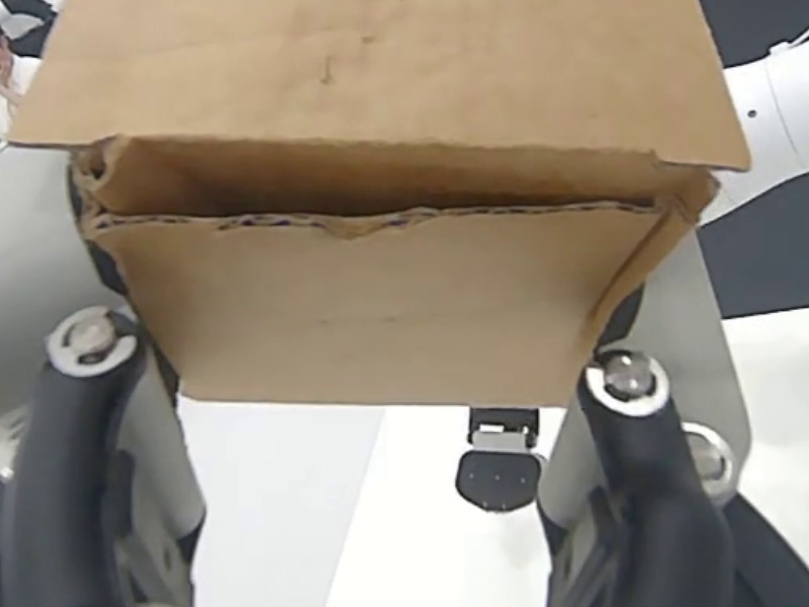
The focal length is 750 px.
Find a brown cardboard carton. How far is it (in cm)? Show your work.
Pixel: (384, 88)
Edge pixels: (32, 88), (729, 102)
Apparent size = √((729 - 32)² + (102 - 88)²) = 697 px
Actual size ≈ 8.3 cm
Distance from the camera = focal length × actual size / apparent size = 750 × 8.3 / 697 = 8.9 cm
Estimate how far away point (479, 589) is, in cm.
66.3
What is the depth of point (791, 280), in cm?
141.7
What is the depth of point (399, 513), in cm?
76.8
